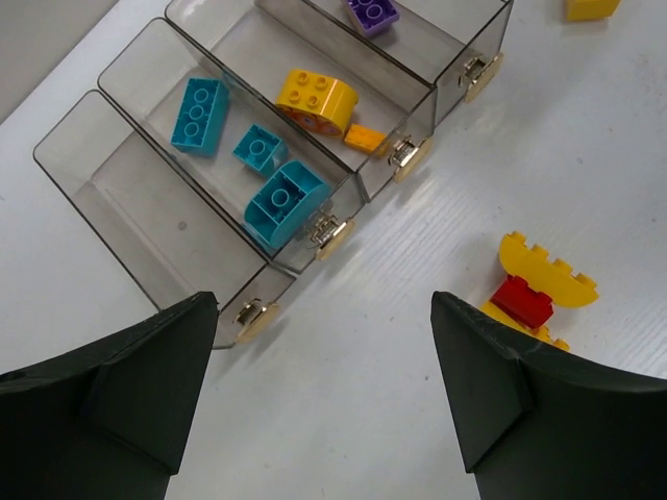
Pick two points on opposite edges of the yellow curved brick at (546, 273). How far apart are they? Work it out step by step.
Physical size ≈ 6.0 cm
Opposite edges: (500, 245), (591, 302)
Size in pixels = sqrt((591 - 500)^2 + (302 - 245)^2) = 107 px
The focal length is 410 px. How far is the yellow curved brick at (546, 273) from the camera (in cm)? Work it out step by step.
Distance = focal length * physical size / size in pixels = 410 * 6.0 / 107 = 23.0 cm
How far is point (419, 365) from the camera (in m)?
0.294
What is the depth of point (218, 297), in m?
0.336
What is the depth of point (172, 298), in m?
0.323
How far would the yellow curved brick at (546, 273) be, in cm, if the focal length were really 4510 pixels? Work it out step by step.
Distance = focal length * physical size / size in pixels = 4510 * 6.0 / 107 = 252.9 cm
